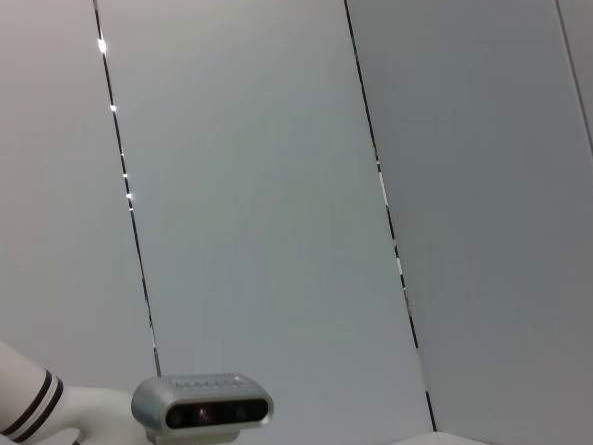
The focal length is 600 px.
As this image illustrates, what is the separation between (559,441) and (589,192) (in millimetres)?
311

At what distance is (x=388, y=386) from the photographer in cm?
97.4

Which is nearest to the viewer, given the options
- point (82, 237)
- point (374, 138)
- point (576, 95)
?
point (576, 95)

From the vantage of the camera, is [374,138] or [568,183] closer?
[568,183]

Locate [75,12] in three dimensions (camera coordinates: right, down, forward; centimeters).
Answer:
(-33.0, -31.4, 91.7)

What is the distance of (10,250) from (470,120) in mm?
647

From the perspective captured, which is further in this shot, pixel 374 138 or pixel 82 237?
pixel 374 138

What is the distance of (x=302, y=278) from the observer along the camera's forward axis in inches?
37.77

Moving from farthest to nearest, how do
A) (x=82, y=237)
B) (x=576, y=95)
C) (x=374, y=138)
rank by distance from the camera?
(x=374, y=138) → (x=82, y=237) → (x=576, y=95)

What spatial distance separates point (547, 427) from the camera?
75.8 centimetres

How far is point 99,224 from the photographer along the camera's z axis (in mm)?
880

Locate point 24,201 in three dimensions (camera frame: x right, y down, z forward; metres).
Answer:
(-0.380, -0.029, 0.854)

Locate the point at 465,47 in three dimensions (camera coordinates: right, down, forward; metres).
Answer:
(0.220, -0.228, 0.800)

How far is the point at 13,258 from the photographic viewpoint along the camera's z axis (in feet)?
2.750

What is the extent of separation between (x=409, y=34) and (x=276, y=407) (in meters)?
0.592

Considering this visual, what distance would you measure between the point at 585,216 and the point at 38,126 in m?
0.726

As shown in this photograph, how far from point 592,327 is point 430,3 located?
1.566ft

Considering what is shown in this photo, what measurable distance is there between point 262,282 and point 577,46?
1.751 ft

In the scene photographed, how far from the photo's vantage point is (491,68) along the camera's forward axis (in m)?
0.761

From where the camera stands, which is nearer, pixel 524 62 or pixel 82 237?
pixel 524 62

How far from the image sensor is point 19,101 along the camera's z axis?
87.3cm

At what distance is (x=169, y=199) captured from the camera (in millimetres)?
916

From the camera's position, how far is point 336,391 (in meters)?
0.948
